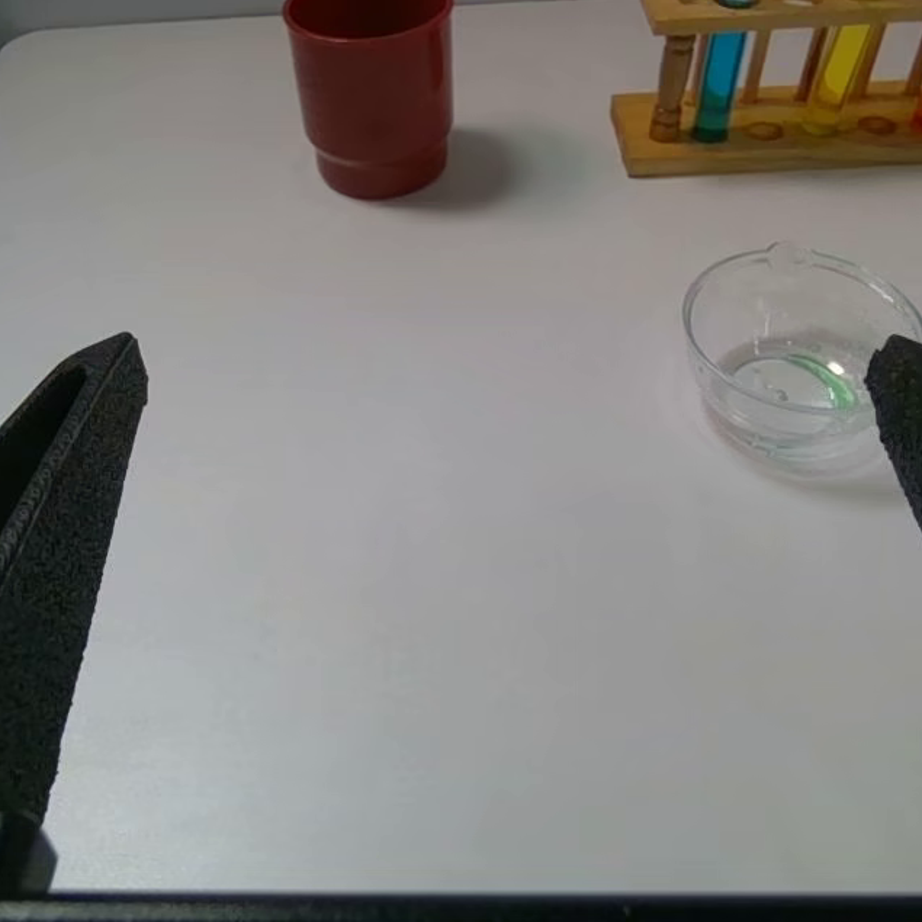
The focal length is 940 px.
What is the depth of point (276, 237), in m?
0.470
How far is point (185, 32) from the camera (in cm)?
63.2
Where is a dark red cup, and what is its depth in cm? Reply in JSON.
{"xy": [365, 16], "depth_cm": 48.5}
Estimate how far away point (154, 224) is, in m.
0.483
